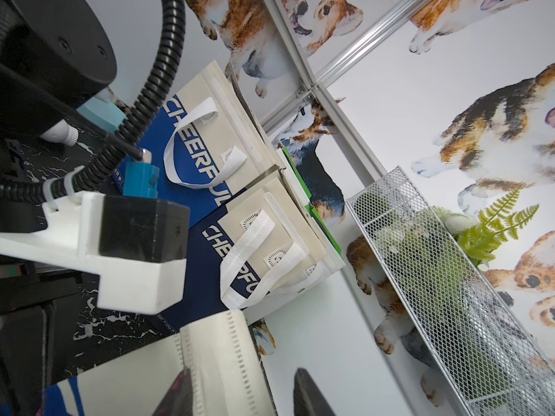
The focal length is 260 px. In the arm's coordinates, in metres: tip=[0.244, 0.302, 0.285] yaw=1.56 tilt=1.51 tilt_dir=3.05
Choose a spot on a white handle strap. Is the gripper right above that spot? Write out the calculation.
White handle strap: at (207, 112)
Going straight down, the gripper lands at: (246, 382)
Offset right in the picture ≈ -0.052 m
Offset up in the picture ≈ 0.390 m
Picture right, in the arm's axes = (cos(yaw), sin(yaw)) = (cos(1.56), sin(1.56)) = (0.011, 1.000)
Picture up, in the arm's axes = (-sin(yaw), cos(yaw)) = (-1.000, 0.011)
Move = offset right · picture right + offset up · picture up = -0.052 · (0.011, 1.000) + 0.390 · (-1.000, 0.011) = (-0.391, -0.048) m
New position = tip + move = (0.244, 0.302) + (-0.391, -0.048) = (-0.147, 0.254) m
Length of the move = √((-0.391)² + (-0.048)²) = 0.394 m
Lined up (within 0.02 m)? 0.394 ≥ 0.02, so no
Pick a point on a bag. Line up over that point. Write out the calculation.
Bag: at (207, 146)
Going straight down, the gripper lands at: (246, 382)
Offset right in the picture ≈ -0.017 m
Offset up in the picture ≈ 0.379 m
Picture right, in the arm's axes = (cos(yaw), sin(yaw)) = (cos(1.56), sin(1.56)) = (0.011, 1.000)
Picture up, in the arm's axes = (-sin(yaw), cos(yaw)) = (-1.000, 0.011)
Move = offset right · picture right + offset up · picture up = -0.017 · (0.011, 1.000) + 0.379 · (-1.000, 0.011) = (-0.379, -0.013) m
New position = tip + move = (0.244, 0.302) + (-0.379, -0.013) = (-0.135, 0.289) m
Length of the move = √((-0.379)² + (-0.013)²) = 0.379 m
Lined up before moving (within 0.02 m)? 0.379 ≥ 0.02, so no
